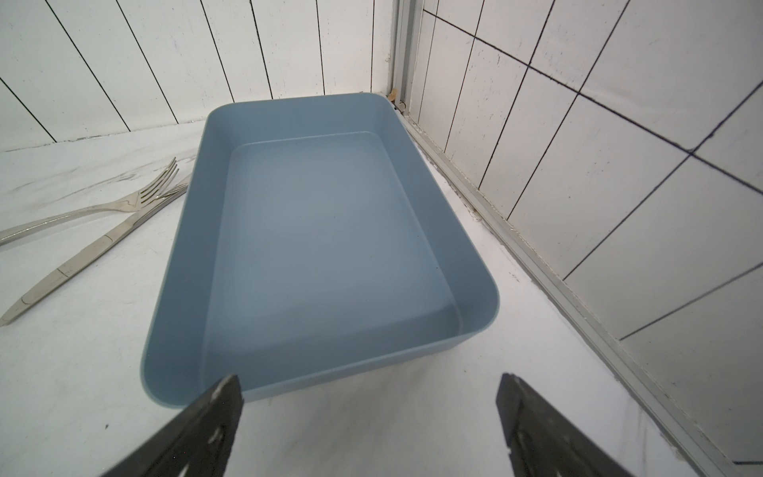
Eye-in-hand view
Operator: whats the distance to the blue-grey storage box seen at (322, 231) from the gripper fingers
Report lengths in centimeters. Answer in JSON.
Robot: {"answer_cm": 15.0}
